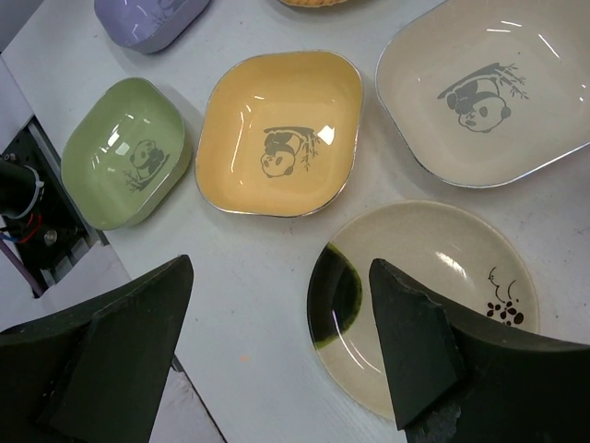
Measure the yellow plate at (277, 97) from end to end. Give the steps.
Actual span ≈ 14.0 cm
Edge pixels: (267, 215), (290, 52)
Apparent span = √((290 - 267)² + (215 - 52)²) = 165 px
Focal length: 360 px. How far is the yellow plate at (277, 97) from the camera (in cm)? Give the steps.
Distance from the camera = focal length × actual span / apparent span = 360 × 14.0 / 165 = 30.5 cm
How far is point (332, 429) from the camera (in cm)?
26.4
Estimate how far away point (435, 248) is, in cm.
26.2
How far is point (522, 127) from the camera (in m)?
0.26
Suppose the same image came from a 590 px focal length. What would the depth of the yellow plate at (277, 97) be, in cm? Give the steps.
Distance from the camera = focal length × actual span / apparent span = 590 × 14.0 / 165 = 50.1 cm
